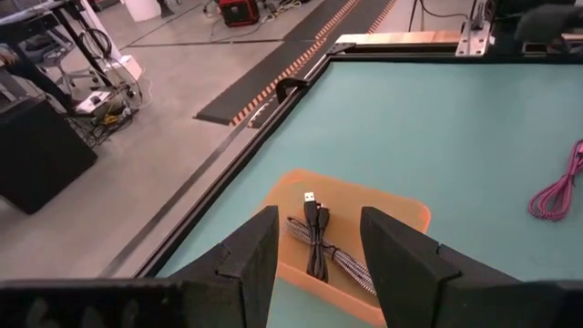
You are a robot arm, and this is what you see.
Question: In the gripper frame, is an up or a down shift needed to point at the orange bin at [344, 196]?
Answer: down

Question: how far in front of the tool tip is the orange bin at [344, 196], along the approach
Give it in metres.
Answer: 0.274 metres

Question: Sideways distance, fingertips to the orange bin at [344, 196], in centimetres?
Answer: right: 5.9 centimetres

